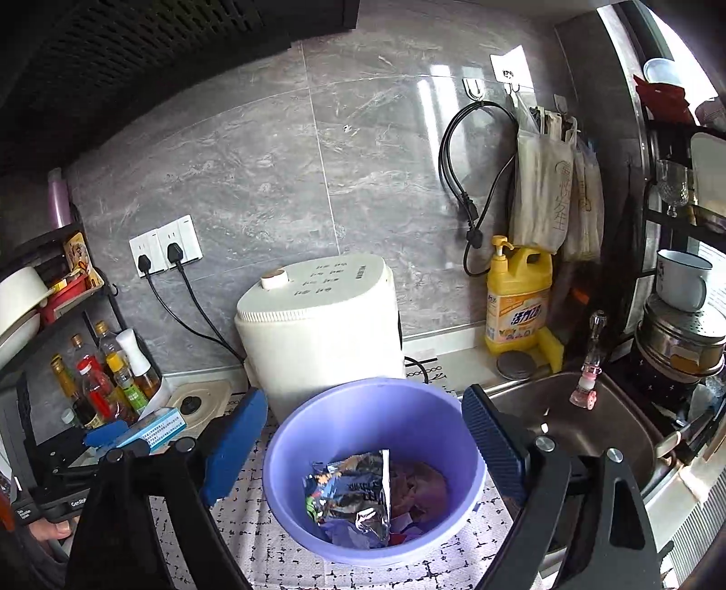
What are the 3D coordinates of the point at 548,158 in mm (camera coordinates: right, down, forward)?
(325, -268, 354)

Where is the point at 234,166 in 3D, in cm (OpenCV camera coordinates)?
(-22.3, -25.2, 39.9)

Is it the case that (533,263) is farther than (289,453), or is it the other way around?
(533,263)

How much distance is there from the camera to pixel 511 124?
1.273 feet

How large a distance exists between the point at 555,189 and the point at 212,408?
30.39 inches

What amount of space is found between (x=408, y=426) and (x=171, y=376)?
0.595m

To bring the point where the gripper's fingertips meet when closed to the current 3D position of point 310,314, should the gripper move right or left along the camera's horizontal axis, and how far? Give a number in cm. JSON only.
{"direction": "left", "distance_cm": 5.4}

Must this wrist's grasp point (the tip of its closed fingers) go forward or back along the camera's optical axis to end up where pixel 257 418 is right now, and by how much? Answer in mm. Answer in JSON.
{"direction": "back", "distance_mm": 26}

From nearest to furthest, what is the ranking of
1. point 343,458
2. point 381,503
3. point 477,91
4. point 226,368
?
1. point 381,503
2. point 343,458
3. point 477,91
4. point 226,368

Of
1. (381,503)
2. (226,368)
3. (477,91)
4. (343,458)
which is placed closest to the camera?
(381,503)

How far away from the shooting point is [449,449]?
0.251 m

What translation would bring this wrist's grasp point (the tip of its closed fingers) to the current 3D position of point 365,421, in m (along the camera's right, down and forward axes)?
(0.001, 0.090, 0.175)

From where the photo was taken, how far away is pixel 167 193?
15.70 inches

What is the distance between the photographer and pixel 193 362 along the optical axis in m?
0.559

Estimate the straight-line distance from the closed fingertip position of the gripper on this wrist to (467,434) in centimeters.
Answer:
14.5

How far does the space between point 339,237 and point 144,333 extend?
514 mm

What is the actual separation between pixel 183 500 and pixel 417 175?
1.643ft

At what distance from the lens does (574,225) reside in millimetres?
402

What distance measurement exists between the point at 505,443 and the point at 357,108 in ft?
1.612

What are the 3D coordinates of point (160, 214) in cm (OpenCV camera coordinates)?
(-39.4, -18.9, 41.3)

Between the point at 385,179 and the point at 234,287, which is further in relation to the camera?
the point at 234,287

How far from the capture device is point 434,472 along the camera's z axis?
287 mm

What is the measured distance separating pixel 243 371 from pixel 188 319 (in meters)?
0.167

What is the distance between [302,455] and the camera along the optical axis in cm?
26.4

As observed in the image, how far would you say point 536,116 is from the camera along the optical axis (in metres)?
0.347

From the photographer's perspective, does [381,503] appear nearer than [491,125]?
Yes

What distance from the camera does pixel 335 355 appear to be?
0.296 meters
